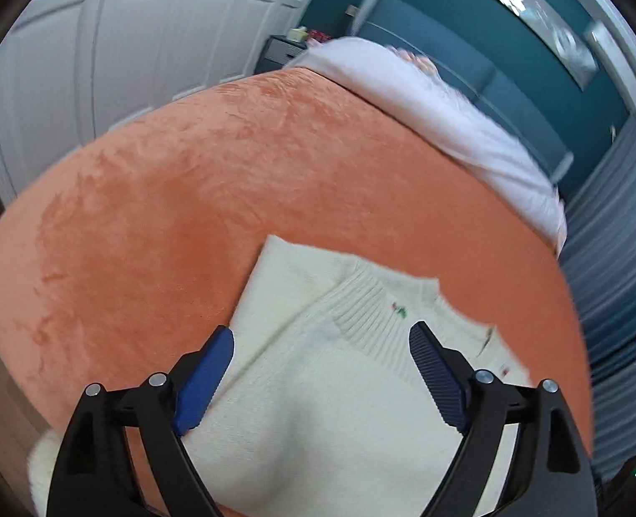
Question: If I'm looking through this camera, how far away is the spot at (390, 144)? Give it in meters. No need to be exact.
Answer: Around 0.60 meters

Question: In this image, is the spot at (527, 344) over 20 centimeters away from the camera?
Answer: Yes

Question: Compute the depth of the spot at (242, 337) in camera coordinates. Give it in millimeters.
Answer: Around 186 millimeters

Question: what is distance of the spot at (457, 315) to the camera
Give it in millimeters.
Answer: Around 321 millimeters

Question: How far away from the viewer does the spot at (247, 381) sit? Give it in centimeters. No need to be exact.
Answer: Around 17 centimeters

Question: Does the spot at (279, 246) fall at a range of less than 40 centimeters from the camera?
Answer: Yes

